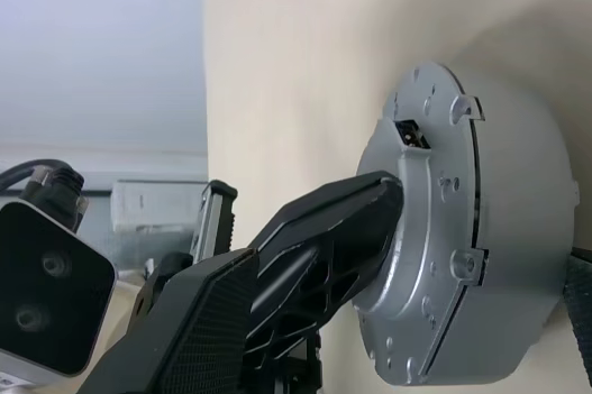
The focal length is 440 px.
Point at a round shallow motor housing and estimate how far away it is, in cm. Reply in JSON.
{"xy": [463, 296], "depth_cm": 9.2}
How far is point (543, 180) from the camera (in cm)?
9.5
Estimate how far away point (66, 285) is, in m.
0.128
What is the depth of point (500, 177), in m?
0.093
